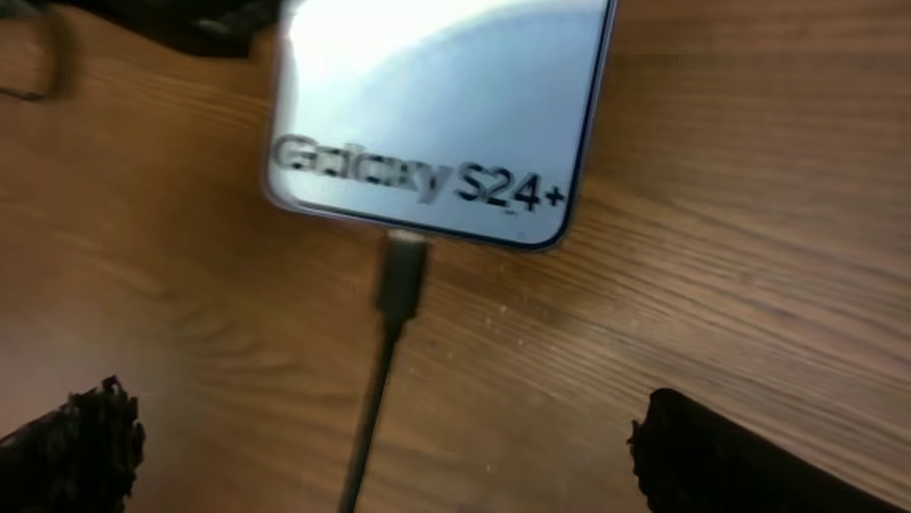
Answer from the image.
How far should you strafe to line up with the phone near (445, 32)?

right: 1.1 cm

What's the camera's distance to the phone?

11.6 cm

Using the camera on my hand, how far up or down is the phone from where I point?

up: 6.2 cm

